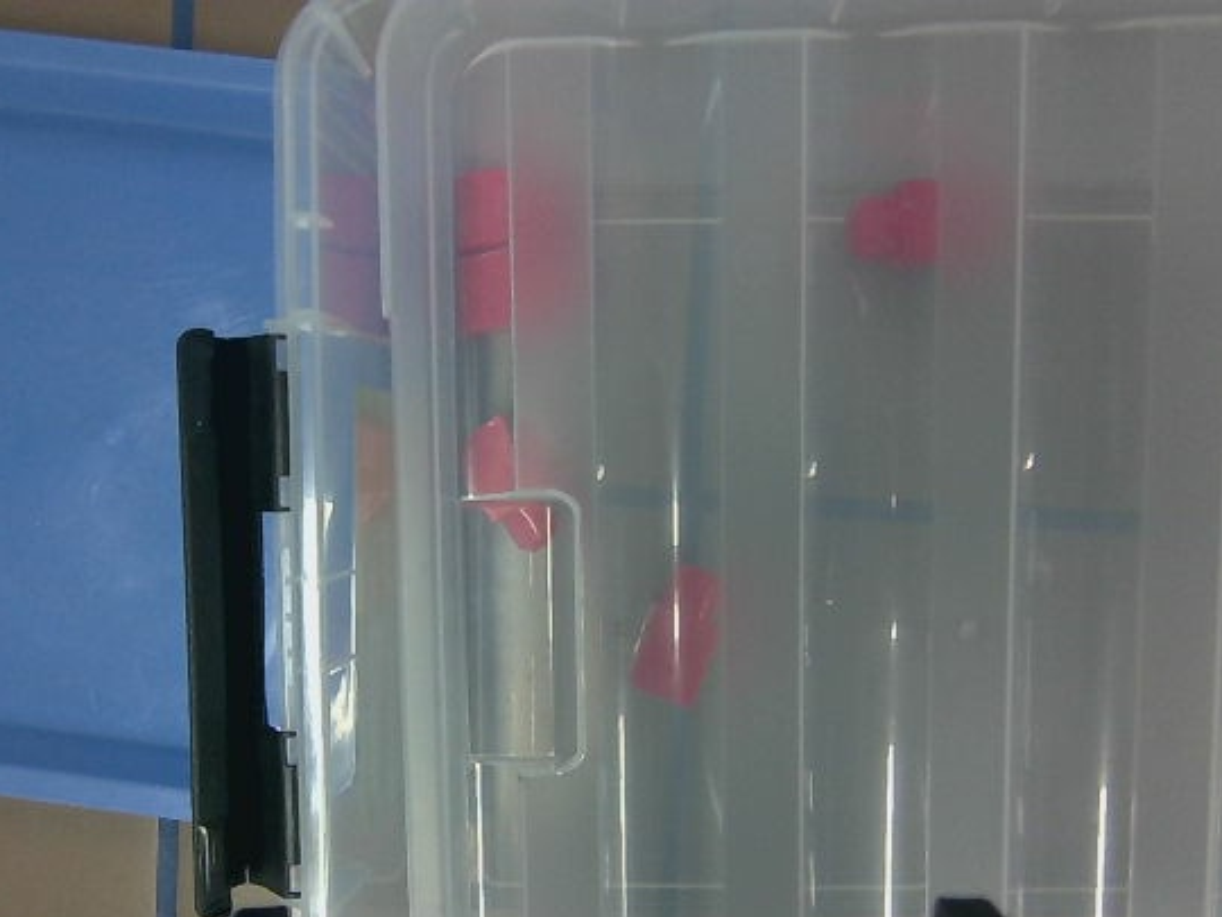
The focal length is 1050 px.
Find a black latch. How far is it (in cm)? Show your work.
Position in the image: (229, 379)
Opposite edges: (231, 341), (249, 882)
Size in pixels = √((249 - 231)² + (882 - 341)²) = 541 px
True size ≈ 16.6 cm
Distance from the camera = focal length · true size / size in pixels = 1050 · 16.6 / 541 = 32.2 cm
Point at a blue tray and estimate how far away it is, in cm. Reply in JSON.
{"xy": [37, 204], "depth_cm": 47.3}
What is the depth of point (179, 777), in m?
0.483
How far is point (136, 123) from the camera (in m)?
0.466
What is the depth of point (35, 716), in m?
0.496
